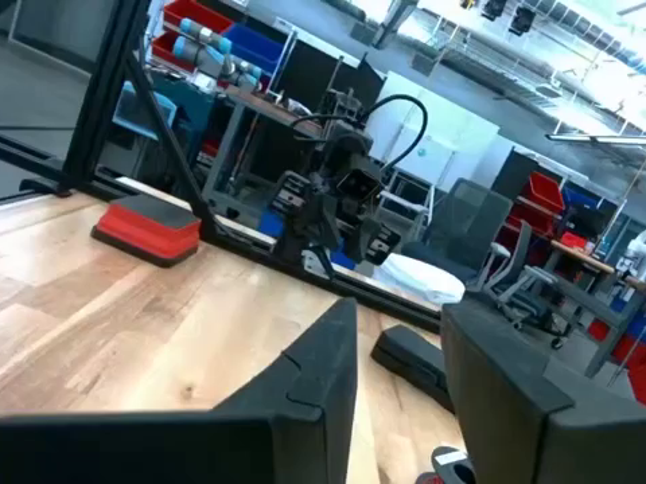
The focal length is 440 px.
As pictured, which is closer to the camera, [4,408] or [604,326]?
[4,408]

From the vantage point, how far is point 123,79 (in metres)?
0.710

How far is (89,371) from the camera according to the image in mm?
367

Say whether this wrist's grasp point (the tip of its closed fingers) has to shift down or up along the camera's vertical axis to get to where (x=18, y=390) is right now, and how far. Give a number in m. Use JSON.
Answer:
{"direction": "down", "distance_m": 0.085}

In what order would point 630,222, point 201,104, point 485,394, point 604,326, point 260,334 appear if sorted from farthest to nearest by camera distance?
point 630,222, point 604,326, point 201,104, point 260,334, point 485,394

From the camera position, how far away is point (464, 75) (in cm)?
469.0

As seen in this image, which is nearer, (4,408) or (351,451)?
(4,408)

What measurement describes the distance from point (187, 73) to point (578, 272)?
3.406 m

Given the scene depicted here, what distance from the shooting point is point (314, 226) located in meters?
0.537

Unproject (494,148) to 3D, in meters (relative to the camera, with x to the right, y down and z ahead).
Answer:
(1.932, -1.052, 4.762)

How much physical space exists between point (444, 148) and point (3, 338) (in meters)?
4.856

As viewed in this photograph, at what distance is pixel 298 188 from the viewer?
543 millimetres

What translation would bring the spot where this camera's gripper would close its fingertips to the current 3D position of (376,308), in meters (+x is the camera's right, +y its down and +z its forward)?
(0.077, 0.101, 0.676)

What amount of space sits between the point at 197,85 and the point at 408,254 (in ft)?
5.285

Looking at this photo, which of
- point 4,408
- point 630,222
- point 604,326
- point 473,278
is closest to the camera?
point 4,408

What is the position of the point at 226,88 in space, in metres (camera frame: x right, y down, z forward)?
(-0.561, -0.907, 2.627)

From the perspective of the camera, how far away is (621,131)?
461.8 centimetres

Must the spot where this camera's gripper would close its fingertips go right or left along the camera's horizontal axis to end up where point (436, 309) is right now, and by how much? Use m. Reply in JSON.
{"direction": "right", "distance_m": 0.210}

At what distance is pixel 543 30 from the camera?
4.062m

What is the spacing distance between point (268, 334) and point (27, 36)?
5.161 m

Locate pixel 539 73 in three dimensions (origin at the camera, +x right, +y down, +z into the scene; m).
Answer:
(2.302, -1.802, 4.459)

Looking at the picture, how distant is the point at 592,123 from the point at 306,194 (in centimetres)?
529.7

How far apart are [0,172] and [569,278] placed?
3973 mm

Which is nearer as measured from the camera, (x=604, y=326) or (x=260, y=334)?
(x=260, y=334)

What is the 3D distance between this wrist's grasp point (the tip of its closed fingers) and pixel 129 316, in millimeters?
418

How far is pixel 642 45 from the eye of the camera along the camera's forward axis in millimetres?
3350

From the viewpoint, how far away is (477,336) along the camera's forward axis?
3.26 inches
